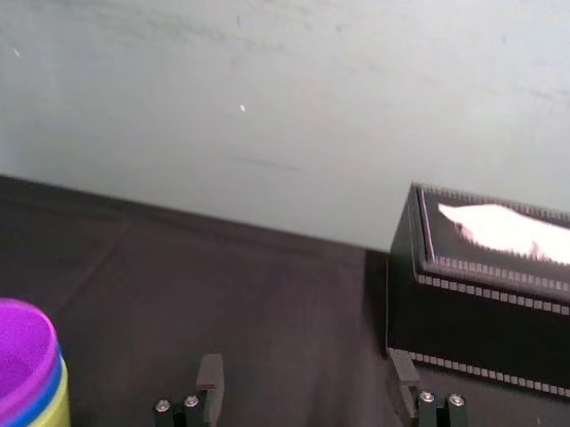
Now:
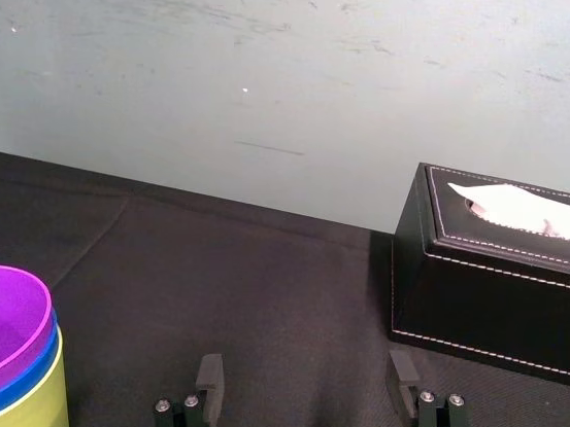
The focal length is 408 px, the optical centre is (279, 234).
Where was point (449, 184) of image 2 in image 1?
[439, 207]
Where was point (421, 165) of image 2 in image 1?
[412, 187]
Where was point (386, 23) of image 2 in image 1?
[379, 42]
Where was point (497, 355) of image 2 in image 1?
[488, 372]
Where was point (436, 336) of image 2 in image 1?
[429, 354]
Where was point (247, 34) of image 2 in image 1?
[244, 54]
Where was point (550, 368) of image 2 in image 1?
[542, 388]
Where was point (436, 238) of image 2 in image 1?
[426, 261]
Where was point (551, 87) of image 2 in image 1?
[542, 104]
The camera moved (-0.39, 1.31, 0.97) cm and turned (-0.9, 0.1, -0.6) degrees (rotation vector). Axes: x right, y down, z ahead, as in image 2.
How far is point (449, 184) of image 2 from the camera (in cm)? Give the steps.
Same point in image 1: (439, 207)
Lens distortion: small
Corrected for the turn = (439, 207) rotated by (0.9, -0.1, 0.6) degrees = (439, 202)
Disparity in y = 202 - 184 = 18 px
Pixels from centre = 202 - 234 = -32 px
Depth = (focal length · move down - pixels from centre · move ahead) / disparity = (408 · 1.31 - (-32) · 0.97) / 18 = (534.48 - (-31.04)) / 18 = 565.52 / 18 = 31.4 cm
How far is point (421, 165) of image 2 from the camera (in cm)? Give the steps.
Same point in image 1: (412, 187)
Lens distortion: small
Corrected for the turn = (412, 187) rotated by (0.9, -0.1, 0.6) degrees = (412, 182)
Disparity in y = 182 - 165 = 17 px
Pixels from centre = 182 - 234 = -52 px
Depth = (focal length · move down - pixels from centre · move ahead) / disparity = (408 · 1.31 - (-52) · 0.97) / 17 = (534.48 - (-50.44)) / 17 = 584.92 / 17 = 34.4 cm
